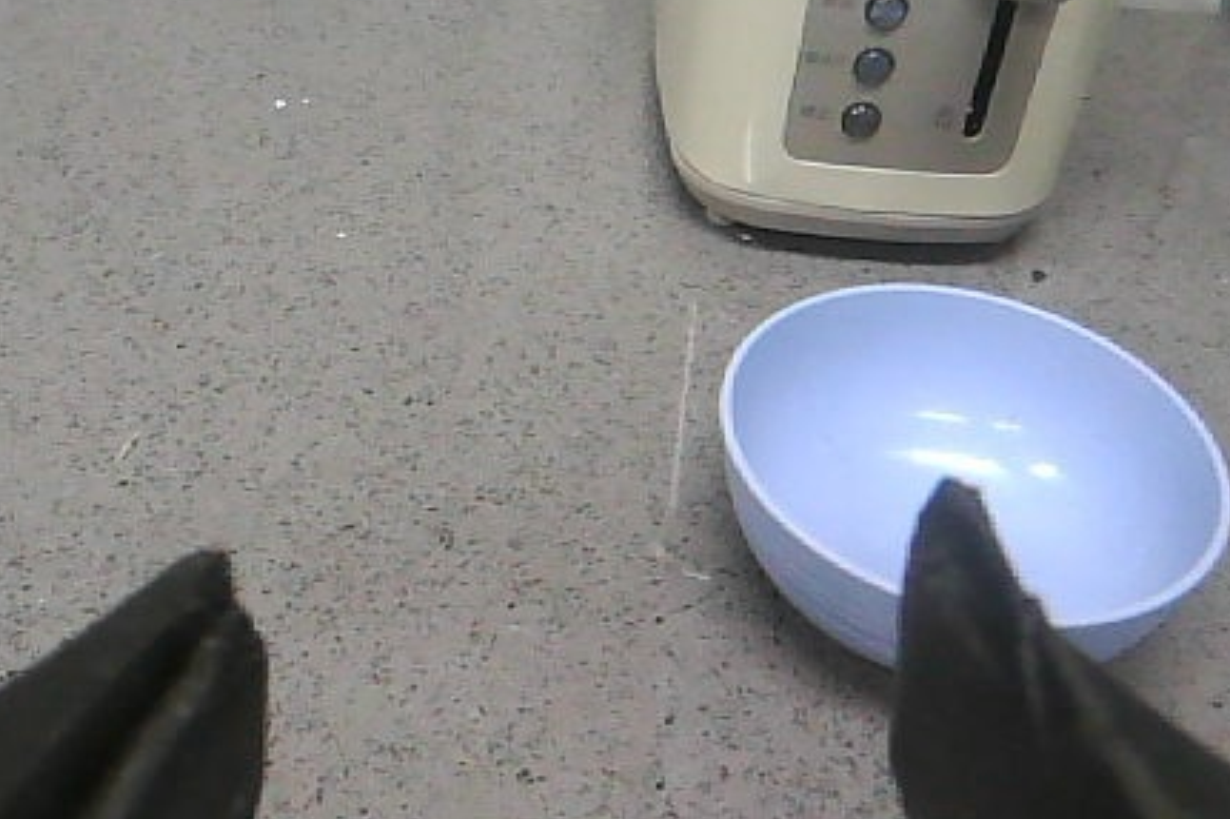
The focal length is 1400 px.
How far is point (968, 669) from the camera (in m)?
0.098
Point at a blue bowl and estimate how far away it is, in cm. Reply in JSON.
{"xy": [868, 395], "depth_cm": 42.7}
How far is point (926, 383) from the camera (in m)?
0.429
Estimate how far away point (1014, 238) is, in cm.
55.4
